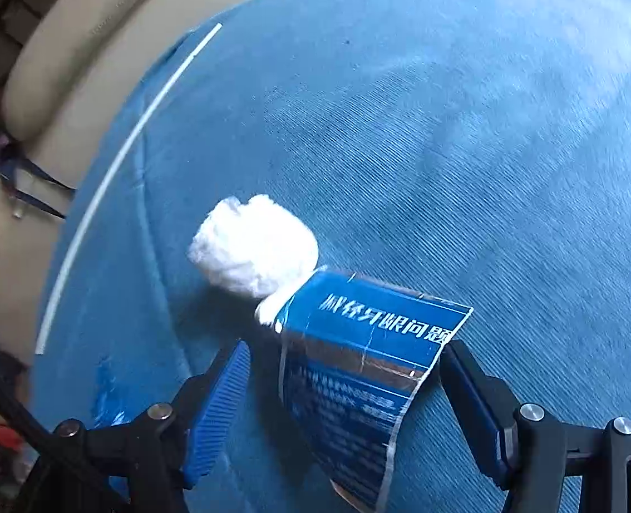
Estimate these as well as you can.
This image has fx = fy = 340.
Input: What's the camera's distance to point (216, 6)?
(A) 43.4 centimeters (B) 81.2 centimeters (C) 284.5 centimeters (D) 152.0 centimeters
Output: (A)
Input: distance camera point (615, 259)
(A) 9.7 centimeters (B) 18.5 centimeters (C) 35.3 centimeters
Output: (A)
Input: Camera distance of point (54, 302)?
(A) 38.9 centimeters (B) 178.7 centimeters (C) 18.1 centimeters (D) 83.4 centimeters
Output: (A)
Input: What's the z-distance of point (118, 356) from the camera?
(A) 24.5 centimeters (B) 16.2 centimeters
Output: (A)
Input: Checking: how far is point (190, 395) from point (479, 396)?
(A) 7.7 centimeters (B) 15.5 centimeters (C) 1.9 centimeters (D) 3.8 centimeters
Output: (A)
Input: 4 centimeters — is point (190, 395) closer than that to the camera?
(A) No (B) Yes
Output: (A)
